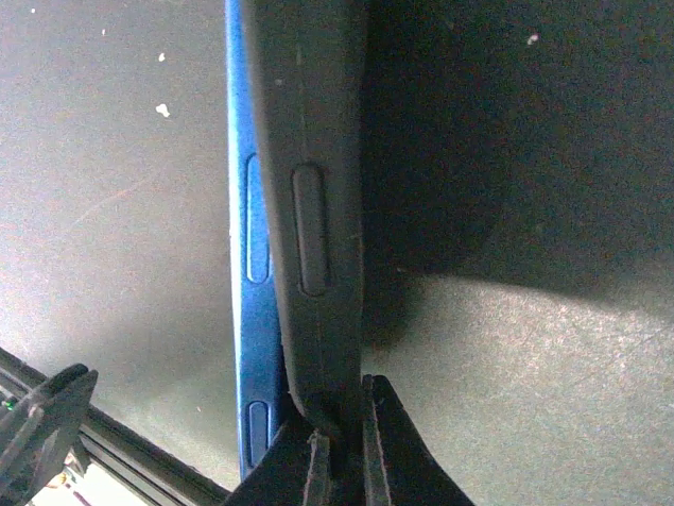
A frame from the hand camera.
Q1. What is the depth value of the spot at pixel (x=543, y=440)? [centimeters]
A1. Looks like 11.8cm.

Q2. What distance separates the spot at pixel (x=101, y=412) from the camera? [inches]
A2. It's 13.2in away.

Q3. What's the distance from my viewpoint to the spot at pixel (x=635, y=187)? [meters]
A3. 0.083m or so.

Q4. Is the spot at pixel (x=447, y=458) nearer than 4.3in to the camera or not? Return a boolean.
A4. False

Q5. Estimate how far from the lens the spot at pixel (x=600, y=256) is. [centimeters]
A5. About 9.1cm from the camera.

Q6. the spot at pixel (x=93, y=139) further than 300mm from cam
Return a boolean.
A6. False

